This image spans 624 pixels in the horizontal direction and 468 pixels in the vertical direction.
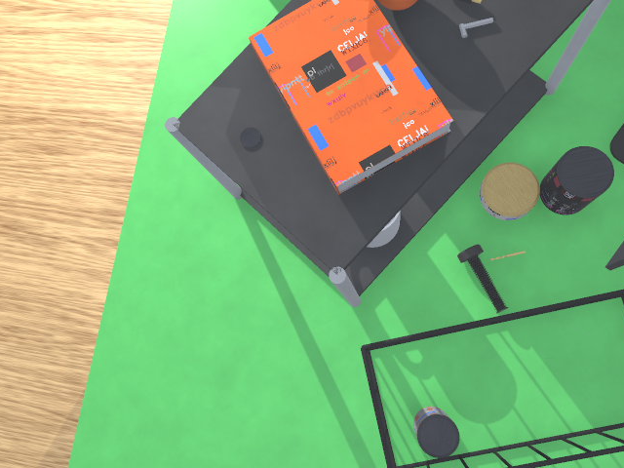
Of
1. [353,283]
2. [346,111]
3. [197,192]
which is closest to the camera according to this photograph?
[346,111]

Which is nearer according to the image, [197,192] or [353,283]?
[353,283]

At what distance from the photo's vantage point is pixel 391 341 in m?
0.762

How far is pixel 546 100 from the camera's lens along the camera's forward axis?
957 millimetres

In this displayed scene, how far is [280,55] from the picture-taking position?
0.660m

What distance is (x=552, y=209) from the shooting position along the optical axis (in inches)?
35.75

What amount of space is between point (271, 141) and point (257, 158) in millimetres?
24

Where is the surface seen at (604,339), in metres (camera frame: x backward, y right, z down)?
(-0.874, 0.427, 0.154)

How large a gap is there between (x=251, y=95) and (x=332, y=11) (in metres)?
0.131

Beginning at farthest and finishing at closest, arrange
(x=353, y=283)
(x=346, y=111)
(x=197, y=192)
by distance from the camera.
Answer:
(x=197, y=192), (x=353, y=283), (x=346, y=111)

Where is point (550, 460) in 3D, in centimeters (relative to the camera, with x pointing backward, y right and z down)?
(-71.2, 28.3, 26.9)

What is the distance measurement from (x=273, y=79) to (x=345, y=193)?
0.150m

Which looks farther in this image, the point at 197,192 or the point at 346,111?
the point at 197,192

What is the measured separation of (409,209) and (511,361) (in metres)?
0.273

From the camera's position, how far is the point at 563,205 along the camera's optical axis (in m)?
0.871

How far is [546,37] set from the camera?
2.149ft

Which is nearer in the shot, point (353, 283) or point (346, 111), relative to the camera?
point (346, 111)

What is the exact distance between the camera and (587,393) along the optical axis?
2.832 ft

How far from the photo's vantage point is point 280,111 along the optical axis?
0.679 metres

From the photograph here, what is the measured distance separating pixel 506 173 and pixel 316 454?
51.4cm

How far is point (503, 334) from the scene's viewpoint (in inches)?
35.20

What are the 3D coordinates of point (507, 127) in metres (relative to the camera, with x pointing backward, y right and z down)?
(-0.941, 0.307, -0.168)
